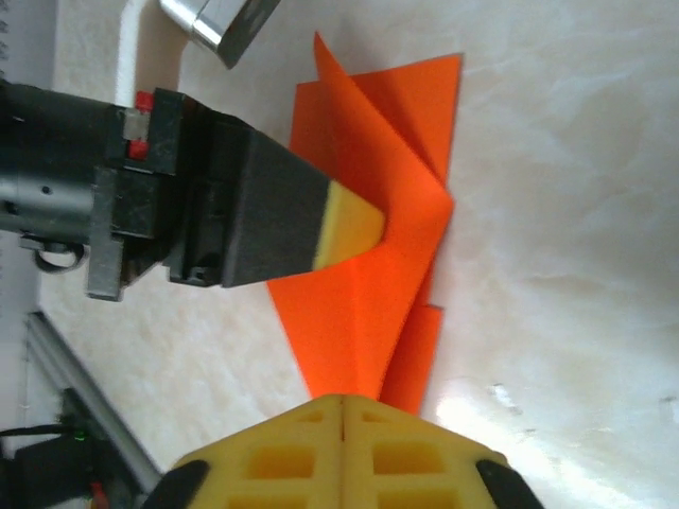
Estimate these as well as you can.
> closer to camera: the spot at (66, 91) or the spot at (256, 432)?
The spot at (256, 432)
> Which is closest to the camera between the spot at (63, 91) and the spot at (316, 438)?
The spot at (316, 438)
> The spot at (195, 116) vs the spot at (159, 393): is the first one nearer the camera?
Yes
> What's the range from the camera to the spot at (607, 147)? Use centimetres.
12.9 cm
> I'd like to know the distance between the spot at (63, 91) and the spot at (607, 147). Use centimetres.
57.5 cm
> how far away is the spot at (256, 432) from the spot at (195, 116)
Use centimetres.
10.1 cm
